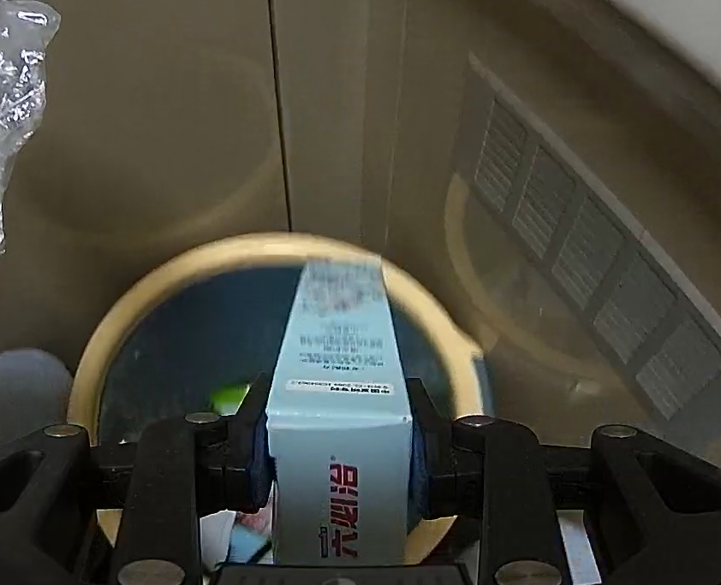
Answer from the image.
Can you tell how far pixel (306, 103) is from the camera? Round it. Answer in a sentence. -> In this image, the depth of pixel (306, 103) is roughly 45 centimeters.
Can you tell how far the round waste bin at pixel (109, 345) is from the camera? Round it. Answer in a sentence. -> In this image, the depth of the round waste bin at pixel (109, 345) is roughly 38 centimeters.
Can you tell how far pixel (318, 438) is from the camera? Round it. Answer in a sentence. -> In this image, the depth of pixel (318, 438) is roughly 10 centimeters.
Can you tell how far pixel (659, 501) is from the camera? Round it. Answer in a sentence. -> In this image, the depth of pixel (659, 501) is roughly 7 centimeters.
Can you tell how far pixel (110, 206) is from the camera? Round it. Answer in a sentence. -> In this image, the depth of pixel (110, 206) is roughly 41 centimeters.
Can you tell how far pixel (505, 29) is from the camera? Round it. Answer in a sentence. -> In this image, the depth of pixel (505, 29) is roughly 29 centimeters.
